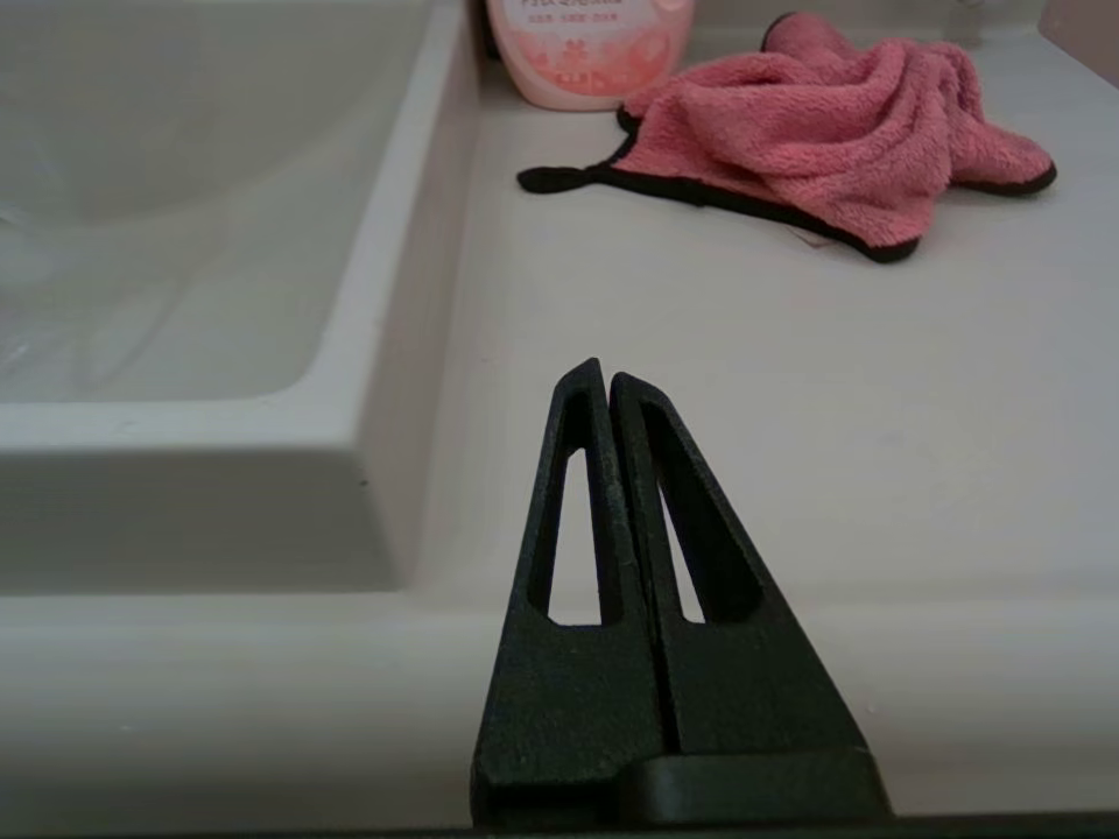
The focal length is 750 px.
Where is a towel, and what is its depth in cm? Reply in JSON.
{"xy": [825, 128], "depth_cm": 29.8}
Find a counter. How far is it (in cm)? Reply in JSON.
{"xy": [976, 408], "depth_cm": 24.3}
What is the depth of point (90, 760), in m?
0.172
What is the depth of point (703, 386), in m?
0.252
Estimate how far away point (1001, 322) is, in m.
0.273
